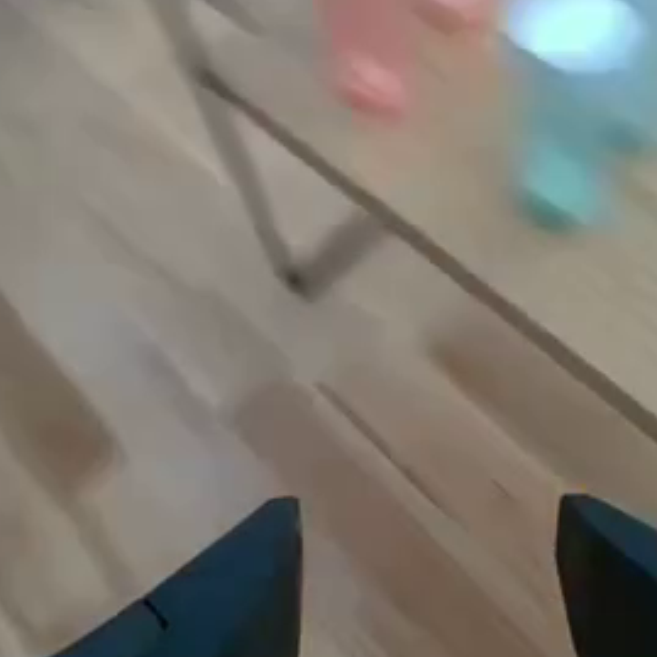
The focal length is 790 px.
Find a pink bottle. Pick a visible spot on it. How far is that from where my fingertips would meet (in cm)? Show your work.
Where the fingertips would meet: pixel (444, 528), depth ~ 10.9 cm
Pink bottle: pixel (377, 64), depth ~ 26.8 cm
Ahead = object depth - fingertip depth = 26.8 - 10.9 = 15.9 cm
Right of the fingertips ~ -0.7 cm
Down from the fingertips ~ -13.0 cm
Total distance = sqrt(ahead**2 + right**2 + down**2) = sqrt(15.9**2 + (-0.7)**2 + (-13.0)**2) = 20.5 cm
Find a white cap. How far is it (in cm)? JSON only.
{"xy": [572, 25], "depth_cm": 17.6}
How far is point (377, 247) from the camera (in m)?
0.414
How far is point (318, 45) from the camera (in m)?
0.278
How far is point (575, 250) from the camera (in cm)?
22.2
